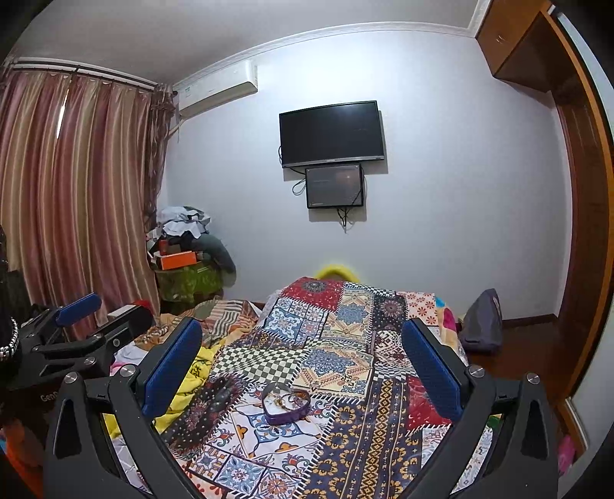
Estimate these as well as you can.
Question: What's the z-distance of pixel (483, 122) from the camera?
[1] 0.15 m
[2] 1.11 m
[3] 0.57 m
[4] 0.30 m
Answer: [2]

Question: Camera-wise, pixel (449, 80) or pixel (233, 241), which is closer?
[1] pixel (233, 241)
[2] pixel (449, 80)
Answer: [2]

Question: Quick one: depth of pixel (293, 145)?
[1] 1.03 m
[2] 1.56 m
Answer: [2]

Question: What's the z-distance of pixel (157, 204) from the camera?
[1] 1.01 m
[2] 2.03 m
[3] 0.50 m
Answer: [2]

